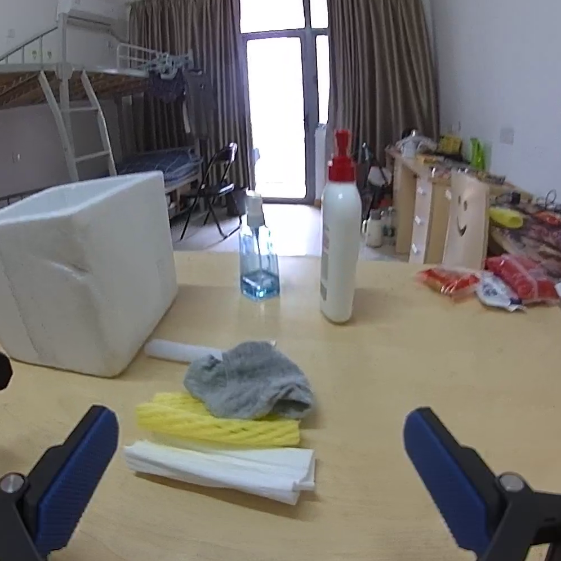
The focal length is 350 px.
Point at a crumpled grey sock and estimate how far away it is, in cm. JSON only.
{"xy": [254, 387], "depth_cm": 24.9}
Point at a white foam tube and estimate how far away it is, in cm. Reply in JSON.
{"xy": [176, 350], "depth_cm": 32.1}
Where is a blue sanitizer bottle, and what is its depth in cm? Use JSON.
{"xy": [258, 259], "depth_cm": 39.7}
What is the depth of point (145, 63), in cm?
223.8
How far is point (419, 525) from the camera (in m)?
0.165
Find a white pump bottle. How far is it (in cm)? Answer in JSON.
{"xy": [340, 242], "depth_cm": 31.9}
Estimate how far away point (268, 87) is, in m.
3.135
